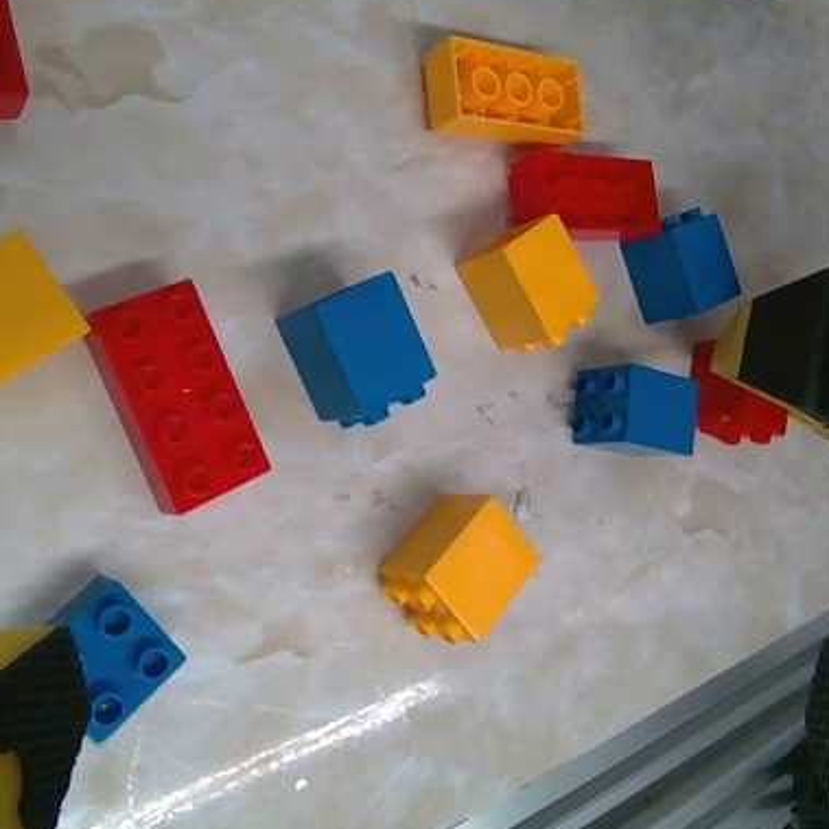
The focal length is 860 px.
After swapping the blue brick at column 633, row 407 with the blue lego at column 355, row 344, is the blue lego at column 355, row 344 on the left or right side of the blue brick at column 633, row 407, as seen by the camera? Right.
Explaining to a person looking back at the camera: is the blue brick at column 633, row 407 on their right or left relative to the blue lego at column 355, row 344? Left.
